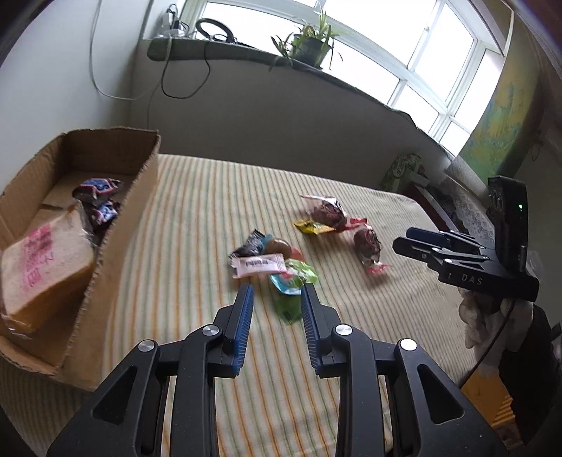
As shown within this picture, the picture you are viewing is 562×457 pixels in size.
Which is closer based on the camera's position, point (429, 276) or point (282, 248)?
point (282, 248)

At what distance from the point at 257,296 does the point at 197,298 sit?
2.09 inches

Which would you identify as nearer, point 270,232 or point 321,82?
point 270,232

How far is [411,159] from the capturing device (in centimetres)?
81.8

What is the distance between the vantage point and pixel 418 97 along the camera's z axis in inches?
51.58

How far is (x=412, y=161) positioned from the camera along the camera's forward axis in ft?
2.667

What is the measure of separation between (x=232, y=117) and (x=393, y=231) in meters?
0.563

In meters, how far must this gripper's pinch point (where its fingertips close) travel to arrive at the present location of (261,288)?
0.067

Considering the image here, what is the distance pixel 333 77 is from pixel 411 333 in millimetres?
726

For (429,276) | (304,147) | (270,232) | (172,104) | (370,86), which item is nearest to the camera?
(270,232)

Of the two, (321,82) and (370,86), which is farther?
(370,86)

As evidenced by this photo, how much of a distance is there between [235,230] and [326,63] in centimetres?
70.3

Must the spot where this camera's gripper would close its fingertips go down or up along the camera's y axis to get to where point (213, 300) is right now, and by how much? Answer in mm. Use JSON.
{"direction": "down", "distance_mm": 21}

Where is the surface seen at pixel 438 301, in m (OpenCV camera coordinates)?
(0.258, 0.109, 0.262)

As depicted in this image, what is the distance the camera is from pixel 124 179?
0.721 ft

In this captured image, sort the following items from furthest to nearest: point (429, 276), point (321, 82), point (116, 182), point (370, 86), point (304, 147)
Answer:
point (370, 86), point (304, 147), point (321, 82), point (429, 276), point (116, 182)

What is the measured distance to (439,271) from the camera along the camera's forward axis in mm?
147

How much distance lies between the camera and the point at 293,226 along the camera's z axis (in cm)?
26.8

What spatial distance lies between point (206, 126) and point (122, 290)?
608 mm

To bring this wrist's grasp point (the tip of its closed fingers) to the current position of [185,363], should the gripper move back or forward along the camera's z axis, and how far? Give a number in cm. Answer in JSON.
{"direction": "back", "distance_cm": 7.3}

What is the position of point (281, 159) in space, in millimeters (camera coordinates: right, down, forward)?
(19, -270, 758)

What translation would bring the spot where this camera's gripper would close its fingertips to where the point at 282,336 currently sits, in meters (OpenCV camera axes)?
(0.005, 0.050, 0.035)

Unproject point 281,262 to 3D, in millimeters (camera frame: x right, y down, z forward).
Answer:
(5, 27, 201)

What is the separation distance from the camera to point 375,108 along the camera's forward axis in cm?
65.7

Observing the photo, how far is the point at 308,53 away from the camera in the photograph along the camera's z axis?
50.3 centimetres

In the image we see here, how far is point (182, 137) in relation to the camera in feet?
1.991

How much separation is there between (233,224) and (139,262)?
0.110 m
